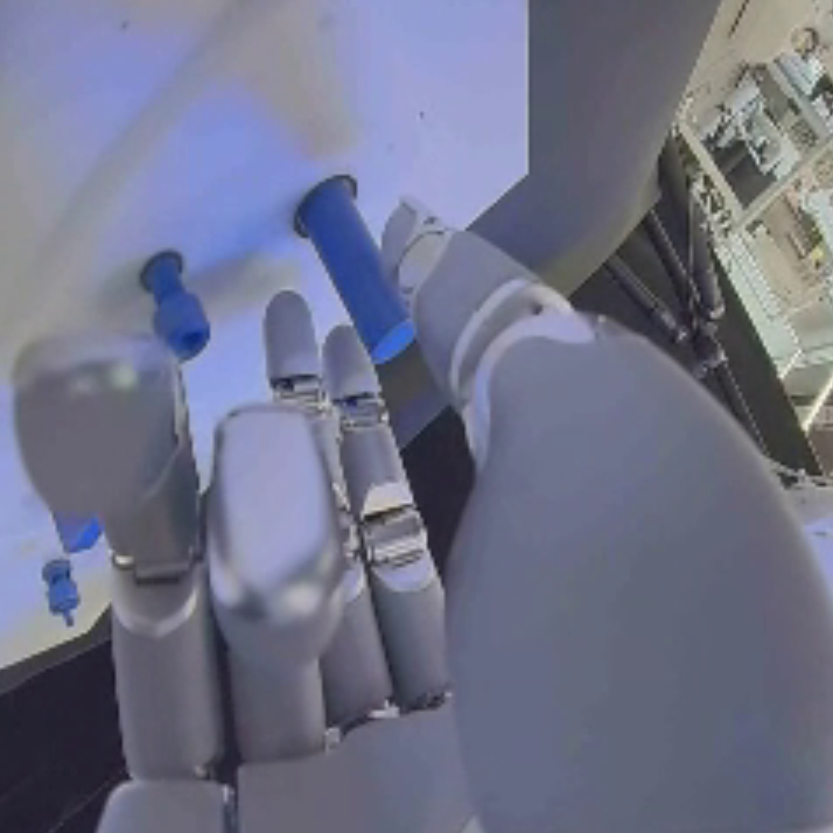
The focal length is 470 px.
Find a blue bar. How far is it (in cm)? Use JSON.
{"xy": [330, 215], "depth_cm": 12.6}
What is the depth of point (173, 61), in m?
0.069
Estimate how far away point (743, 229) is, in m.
3.010
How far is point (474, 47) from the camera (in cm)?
13.1
